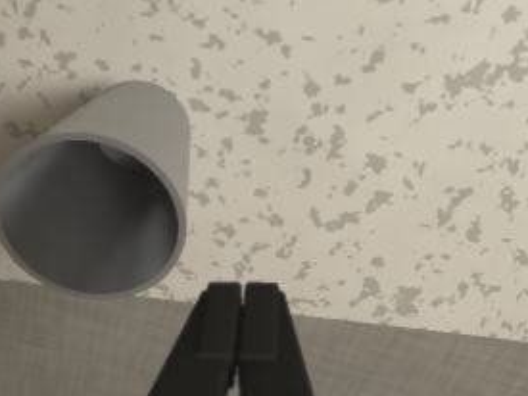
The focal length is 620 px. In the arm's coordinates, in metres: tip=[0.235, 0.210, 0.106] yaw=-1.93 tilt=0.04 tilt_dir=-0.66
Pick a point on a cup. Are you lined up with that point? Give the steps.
Cup: pixel (100, 195)
Going straight down, the gripper lands at: (266, 57)
Gap right in the image ≈ -0.079 m
Gap up in the image ≈ -0.059 m
Image right, in the arm's axes = (cos(yaw), sin(yaw)) = (cos(-1.93), sin(-1.93)) = (-0.352, -0.936)
Image up, in the arm's axes = (-sin(yaw), cos(yaw)) = (0.936, -0.352)
Move = gap right * image right + gap up * image up = -0.079 * (-0.352, -0.936) + (-0.059) * (0.936, -0.352) = (-0.027, 0.095) m
New position = tip + move = (0.235, 0.210) + (-0.027, 0.095) = (0.208, 0.305) m
Distance to move = sqrt((-0.027)^2 + 0.095^2) = 0.099 m
Lined up (within 0.02 m)? 0.099 >= 0.02, so no
